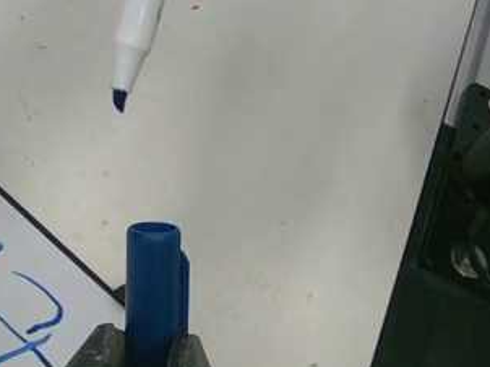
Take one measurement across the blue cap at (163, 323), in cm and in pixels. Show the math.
Physical span ≈ 1.2 cm
Edge pixels: (125, 323), (187, 323)
Apparent span = 187 - 125 = 62 px
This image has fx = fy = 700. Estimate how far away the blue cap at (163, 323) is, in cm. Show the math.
Distance from the camera = focal length · physical span / apparent span = 700 · 1.2 / 62 = 13.5 cm
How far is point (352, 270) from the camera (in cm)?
51.1
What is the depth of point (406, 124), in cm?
58.2
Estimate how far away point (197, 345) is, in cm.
13.0
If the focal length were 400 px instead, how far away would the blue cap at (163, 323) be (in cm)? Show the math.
Distance from the camera = focal length · physical span / apparent span = 400 · 1.2 / 62 = 7.7 cm
